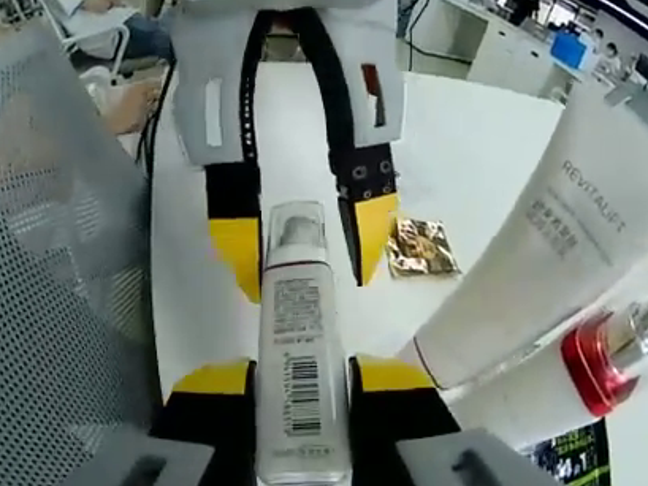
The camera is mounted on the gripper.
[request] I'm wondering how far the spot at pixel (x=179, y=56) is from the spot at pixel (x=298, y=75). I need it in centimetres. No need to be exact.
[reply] 40
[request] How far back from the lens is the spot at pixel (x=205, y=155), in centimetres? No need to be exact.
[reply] 12
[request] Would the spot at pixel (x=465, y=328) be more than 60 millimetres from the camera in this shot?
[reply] Yes.
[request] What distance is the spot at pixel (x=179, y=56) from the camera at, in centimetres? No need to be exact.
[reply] 10
